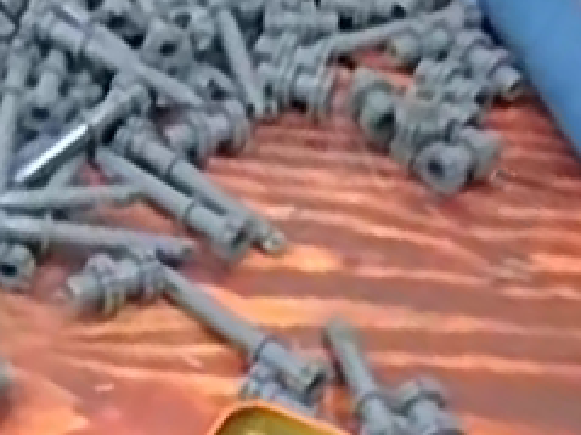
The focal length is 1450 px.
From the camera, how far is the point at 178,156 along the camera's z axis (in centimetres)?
68.2

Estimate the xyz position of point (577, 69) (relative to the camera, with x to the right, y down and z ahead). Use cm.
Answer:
(13.7, -7.0, 70.9)

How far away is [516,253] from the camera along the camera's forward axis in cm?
66.2

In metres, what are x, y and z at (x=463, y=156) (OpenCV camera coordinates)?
(0.081, -0.028, 0.691)

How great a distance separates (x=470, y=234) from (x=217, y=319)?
130 mm

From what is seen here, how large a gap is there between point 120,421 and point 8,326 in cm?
7.2

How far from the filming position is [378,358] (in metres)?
0.596

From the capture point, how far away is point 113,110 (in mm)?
689

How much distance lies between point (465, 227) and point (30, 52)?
0.223 meters

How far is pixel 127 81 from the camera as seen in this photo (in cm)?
69.7

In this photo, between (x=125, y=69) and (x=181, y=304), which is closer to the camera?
(x=181, y=304)

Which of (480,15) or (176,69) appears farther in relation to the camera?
(480,15)

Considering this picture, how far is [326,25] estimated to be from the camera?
0.769 metres

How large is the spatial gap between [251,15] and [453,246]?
0.572 feet

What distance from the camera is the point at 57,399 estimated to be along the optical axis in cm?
57.9

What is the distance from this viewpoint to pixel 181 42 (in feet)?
2.357

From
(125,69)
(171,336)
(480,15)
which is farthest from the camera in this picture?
(480,15)

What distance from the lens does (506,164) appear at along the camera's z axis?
27.53 inches

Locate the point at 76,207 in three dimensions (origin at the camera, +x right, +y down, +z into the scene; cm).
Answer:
(-9.5, -0.4, 64.7)

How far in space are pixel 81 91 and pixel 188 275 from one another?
0.376ft

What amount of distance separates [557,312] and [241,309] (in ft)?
0.453

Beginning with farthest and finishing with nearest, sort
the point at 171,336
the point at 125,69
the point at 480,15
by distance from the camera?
the point at 480,15 → the point at 125,69 → the point at 171,336
